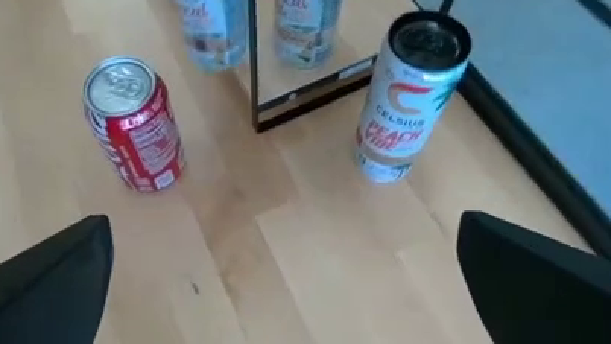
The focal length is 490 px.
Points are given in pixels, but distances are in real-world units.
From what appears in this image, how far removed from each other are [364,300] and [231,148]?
18.0 cm

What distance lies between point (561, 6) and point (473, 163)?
1.58m

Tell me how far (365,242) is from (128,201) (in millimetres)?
213

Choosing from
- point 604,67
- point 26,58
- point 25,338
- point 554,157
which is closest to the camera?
point 25,338

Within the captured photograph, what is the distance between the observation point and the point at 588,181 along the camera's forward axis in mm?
1454

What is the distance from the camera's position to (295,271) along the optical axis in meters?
0.42

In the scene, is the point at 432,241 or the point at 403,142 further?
the point at 432,241

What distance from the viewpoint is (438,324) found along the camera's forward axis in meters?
0.41

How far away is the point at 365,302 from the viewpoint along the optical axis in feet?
1.35

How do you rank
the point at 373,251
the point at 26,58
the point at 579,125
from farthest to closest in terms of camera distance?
1. the point at 579,125
2. the point at 26,58
3. the point at 373,251

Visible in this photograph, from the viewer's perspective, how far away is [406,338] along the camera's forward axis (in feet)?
1.31

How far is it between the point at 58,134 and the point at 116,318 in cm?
19.5

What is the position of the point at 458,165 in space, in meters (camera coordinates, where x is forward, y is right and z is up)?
(0.475, 0.137, 0.007)

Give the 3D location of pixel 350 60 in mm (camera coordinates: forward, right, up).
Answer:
(470, 40, 105)

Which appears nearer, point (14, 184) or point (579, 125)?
point (14, 184)

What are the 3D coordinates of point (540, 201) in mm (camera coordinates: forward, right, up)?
(463, 202, -25)

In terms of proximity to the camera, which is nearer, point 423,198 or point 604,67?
point 423,198

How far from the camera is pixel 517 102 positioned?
156.8 centimetres

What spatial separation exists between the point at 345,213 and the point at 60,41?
0.36 m

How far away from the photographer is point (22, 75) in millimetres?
493

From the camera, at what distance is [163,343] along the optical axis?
38.2cm

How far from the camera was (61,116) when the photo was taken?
0.47 metres

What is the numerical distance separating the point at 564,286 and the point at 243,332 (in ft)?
1.11
